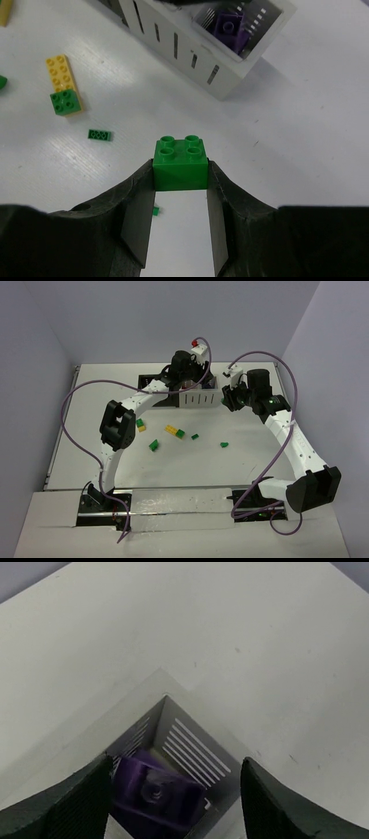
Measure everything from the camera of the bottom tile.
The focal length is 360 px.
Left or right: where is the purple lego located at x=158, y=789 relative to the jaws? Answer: left
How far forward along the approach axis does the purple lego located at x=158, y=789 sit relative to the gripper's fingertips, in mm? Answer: 36
